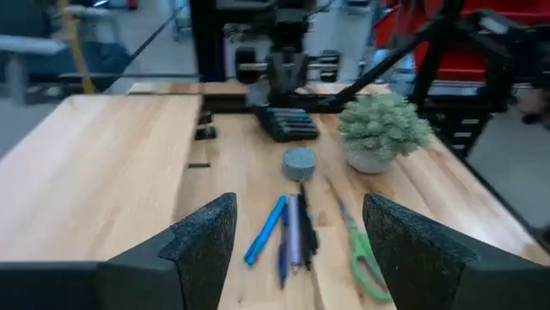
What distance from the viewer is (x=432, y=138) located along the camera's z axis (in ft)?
2.183

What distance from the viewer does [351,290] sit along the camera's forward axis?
1.180 feet

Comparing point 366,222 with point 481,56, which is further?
point 481,56

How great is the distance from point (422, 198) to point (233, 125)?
424mm

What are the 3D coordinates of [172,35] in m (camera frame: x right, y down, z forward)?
(-1.334, -1.551, 3.513)

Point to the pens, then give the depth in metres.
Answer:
(288, 228), 0.427 metres

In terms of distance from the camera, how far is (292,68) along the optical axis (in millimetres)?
458

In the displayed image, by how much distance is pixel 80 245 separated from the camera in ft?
0.738

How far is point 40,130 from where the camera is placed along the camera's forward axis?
34.5cm

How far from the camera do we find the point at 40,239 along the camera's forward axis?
0.227 m

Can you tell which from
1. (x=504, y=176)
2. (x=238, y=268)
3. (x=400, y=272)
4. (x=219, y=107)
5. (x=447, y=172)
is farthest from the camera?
(x=504, y=176)

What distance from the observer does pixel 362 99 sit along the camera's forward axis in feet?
1.680

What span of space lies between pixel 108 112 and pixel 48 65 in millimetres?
1096

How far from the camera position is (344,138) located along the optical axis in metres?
0.515

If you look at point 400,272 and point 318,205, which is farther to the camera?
point 318,205

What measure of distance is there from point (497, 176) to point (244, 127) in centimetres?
191.5

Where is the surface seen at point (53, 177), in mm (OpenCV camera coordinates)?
(-230, 20, 282)

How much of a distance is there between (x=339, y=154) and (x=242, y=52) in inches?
11.06
